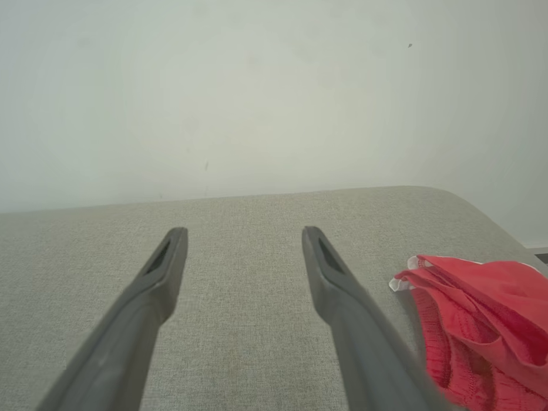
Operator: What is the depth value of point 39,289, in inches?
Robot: 11.3 inches.
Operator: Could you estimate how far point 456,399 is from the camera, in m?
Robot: 0.194 metres.
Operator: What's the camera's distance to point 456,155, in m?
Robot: 0.620 metres.
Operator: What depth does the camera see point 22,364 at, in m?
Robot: 0.222 metres.
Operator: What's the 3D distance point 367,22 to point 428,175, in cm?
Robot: 33.5 centimetres.
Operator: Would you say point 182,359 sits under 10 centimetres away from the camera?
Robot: Nope.
